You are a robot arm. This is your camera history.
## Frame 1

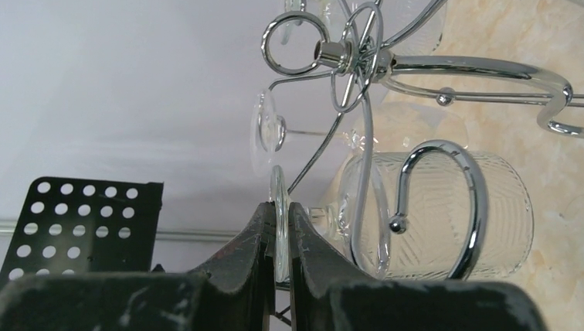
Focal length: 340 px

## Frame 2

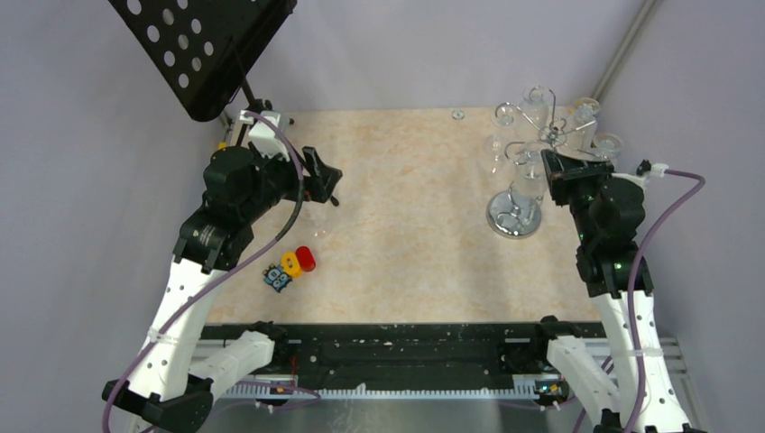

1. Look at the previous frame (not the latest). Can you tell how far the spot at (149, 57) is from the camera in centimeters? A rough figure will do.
~60 cm
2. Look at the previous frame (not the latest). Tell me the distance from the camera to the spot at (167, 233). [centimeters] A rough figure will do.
~102 cm
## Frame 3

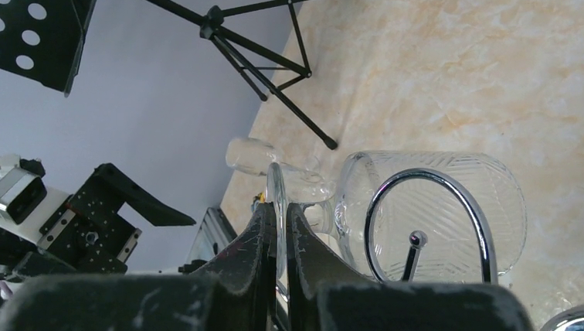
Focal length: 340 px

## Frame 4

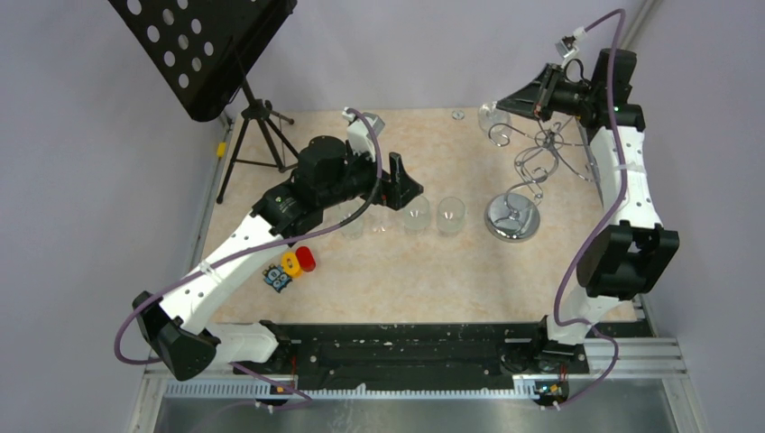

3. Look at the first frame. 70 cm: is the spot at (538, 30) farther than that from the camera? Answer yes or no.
no
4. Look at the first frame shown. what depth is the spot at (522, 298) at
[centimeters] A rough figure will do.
~3 cm
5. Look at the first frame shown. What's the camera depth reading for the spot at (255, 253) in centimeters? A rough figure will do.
~9 cm
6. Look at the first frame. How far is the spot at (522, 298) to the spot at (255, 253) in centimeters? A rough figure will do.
~6 cm
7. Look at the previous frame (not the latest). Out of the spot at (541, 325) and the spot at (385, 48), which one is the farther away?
the spot at (385, 48)
